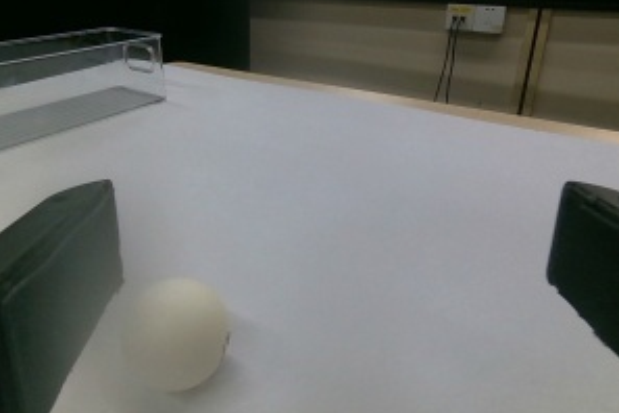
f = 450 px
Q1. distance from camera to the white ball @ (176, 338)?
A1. Approximately 6.4in

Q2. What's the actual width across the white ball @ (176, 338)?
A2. Approximately 1.5in

